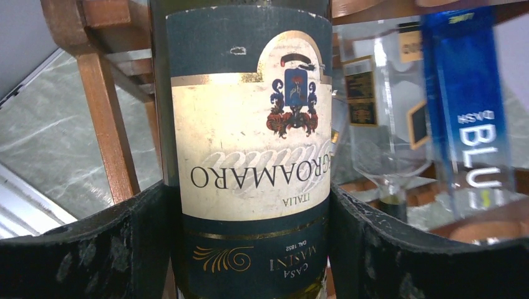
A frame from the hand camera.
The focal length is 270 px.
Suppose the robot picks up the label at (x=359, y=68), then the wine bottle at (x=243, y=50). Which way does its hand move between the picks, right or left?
Left.
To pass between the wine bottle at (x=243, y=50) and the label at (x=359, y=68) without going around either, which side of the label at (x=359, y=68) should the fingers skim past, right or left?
Left.
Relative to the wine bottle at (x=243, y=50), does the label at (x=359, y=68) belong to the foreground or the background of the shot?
The background.
